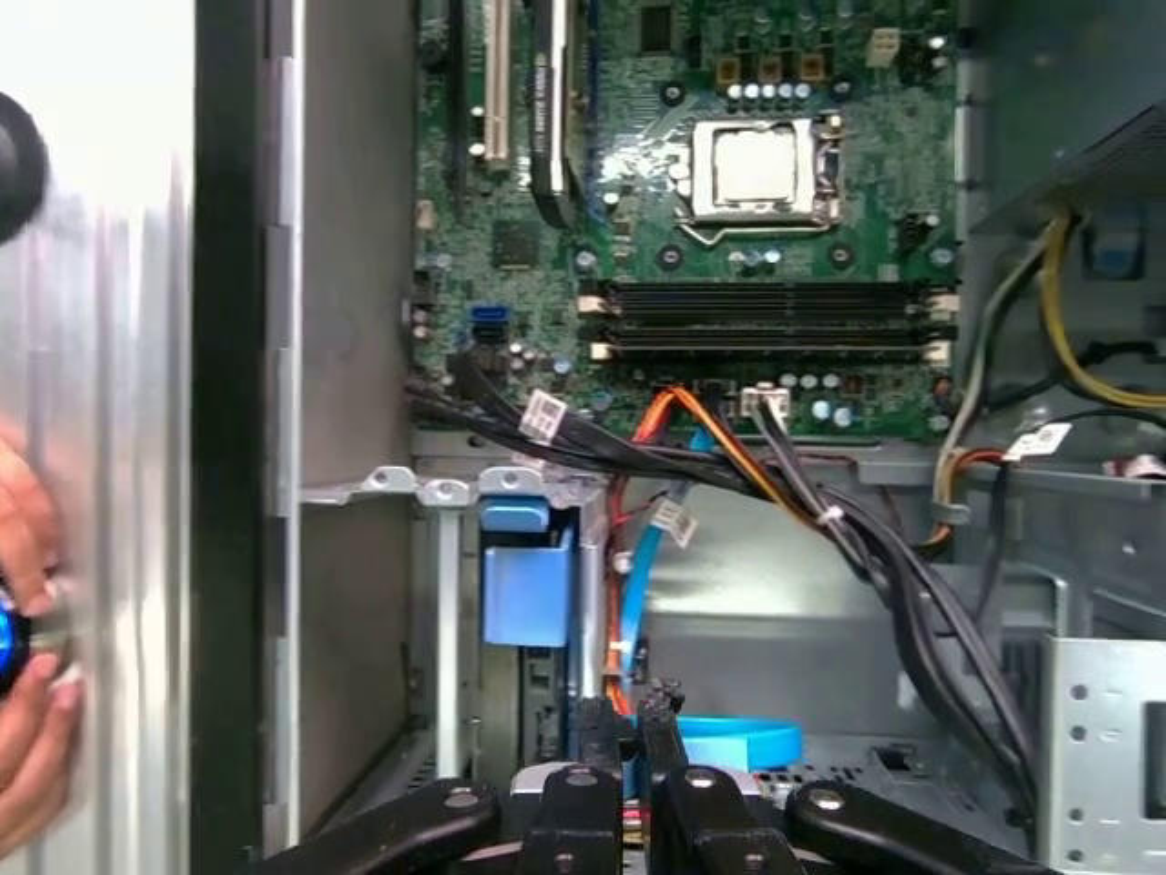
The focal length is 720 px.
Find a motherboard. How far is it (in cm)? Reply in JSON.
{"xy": [695, 192], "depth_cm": 32.2}
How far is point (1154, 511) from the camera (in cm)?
18.8
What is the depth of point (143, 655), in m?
0.374
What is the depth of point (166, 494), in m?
0.372
